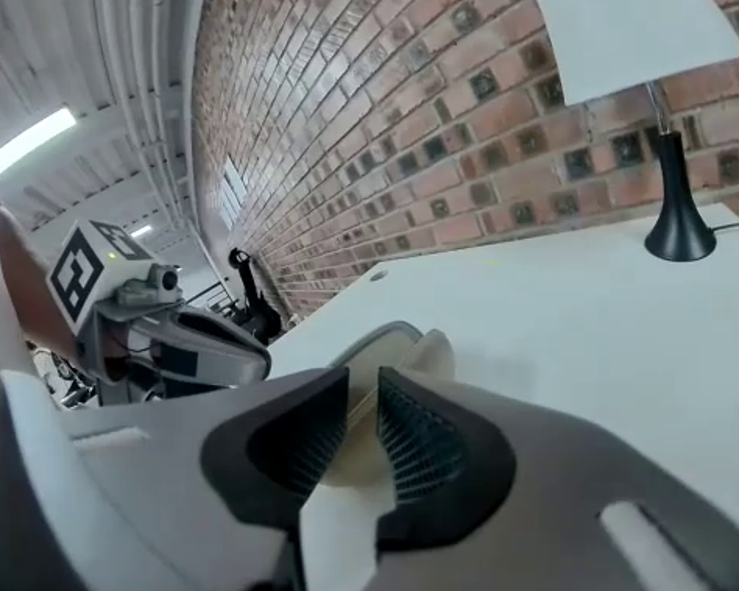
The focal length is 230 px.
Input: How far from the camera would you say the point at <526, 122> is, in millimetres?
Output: About 272 mm
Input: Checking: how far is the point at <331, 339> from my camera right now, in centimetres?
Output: About 45 cm
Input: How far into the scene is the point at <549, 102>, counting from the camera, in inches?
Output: About 9 in
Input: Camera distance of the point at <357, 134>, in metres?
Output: About 0.51 m
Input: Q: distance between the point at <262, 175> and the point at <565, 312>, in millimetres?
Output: About 1216 mm
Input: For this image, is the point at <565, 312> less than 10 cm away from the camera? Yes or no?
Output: No
